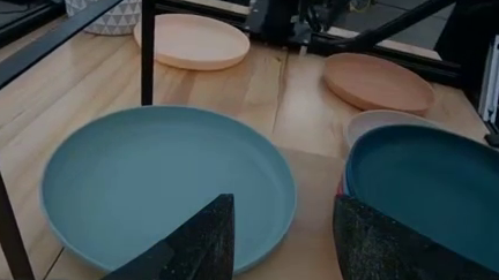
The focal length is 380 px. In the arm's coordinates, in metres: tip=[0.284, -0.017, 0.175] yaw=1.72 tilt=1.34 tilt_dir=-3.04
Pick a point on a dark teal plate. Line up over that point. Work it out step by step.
Dark teal plate: pixel (473, 210)
Spot straight below the gripper: below the image
Error right in the image: about 0.191 m
Error up in the image: about 0.147 m
Image right, in the arm's axes = (cos(yaw), sin(yaw)) = (cos(1.72), sin(1.72)) = (-0.149, 0.989)
Image up, in the arm's axes = (-sin(yaw), cos(yaw)) = (-0.989, -0.149)
Move = error right * image right + error up * image up = 0.191 * (-0.149, 0.989) + 0.147 * (-0.989, -0.149) = (-0.174, 0.167) m
New position = tip + move = (0.284, -0.017) + (-0.174, 0.167) = (0.110, 0.150) m
Distance to move = sqrt((-0.174)^2 + 0.167^2) = 0.241 m
Lined up to begin with (within 0.02 m)? 0.241 >= 0.02, so no
